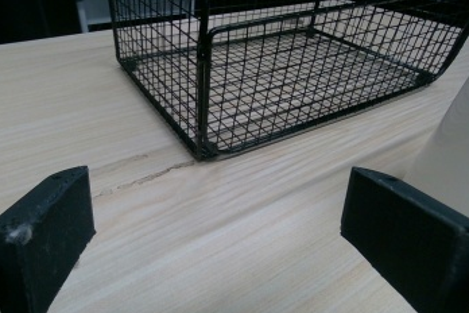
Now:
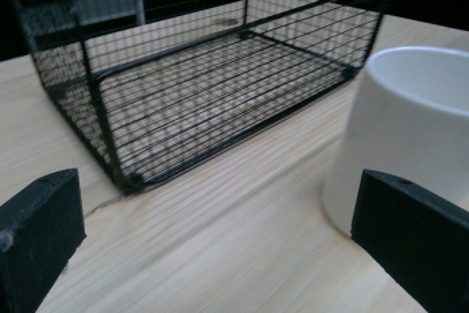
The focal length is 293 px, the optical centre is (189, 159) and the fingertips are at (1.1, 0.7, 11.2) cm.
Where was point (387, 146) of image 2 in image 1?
out of view
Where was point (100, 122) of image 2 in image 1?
[200, 77]
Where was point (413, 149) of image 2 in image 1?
out of view
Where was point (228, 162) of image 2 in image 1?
[299, 145]
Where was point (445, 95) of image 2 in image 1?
out of view
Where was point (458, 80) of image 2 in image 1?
out of view
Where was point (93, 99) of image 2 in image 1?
[202, 52]
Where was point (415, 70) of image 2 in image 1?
out of view
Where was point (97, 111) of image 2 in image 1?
[201, 65]
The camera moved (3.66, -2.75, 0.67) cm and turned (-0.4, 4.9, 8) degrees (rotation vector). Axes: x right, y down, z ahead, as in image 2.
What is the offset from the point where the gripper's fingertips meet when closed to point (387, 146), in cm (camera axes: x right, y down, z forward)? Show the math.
Same point in image 1: out of view, so can't triangulate
Estimated depth ≈ 13.6 cm
Right of the camera = (x − centre x) × depth ÷ focal length = (387 − 189) × 13.6 ÷ 293 = 9.2 cm
Down from the camera = (y − centre y) × depth ÷ focal length = (146 − 159) × 13.6 ÷ 293 = -0.6 cm
Offset = (right, down, depth) − fingertips = (9.2, -0.6, 13.6) − (1.1, 0.7, 11.2) = (8.1, -1.3, 2.4) cm
Would the fingertips close on that exact spot? no
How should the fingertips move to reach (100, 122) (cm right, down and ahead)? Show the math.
Same point in image 1: (200, 77)
Lens distortion: small
Corrected for the turn = (200, 77) rotated by (0.4, -4.9, -8) degrees = (163, 76)
Disparity in x = 163 − 100 = 63 px
Pixels from centre = 163 − 189 = -26 px
Depth = (focal length × move right − pixels from centre × move ahead) ÷ disparity = (293 × 3.66 − (-26) × 0.67) ÷ 63 = (1072.38 − (-17.42)) ÷ 63 = 1089.8 ÷ 63 = 17.3 cm
Right of the camera = (x − centre x) × depth ÷ focal length = (100 − 189) × 17.3 ÷ 293 = -5.3 cm
Down from the camera = (y − centre y) × depth ÷ focal length = (122 − 159) × 17.3 ÷ 293 = -2.2 cm
Offset = (right, down, depth) − fingertips = (-5.3, -2.2, 17.3) − (1.1, 0.7, 11.2) = (-6.4, -2.9, 6.1) cm
Would the fingertips close on that exact spot? no
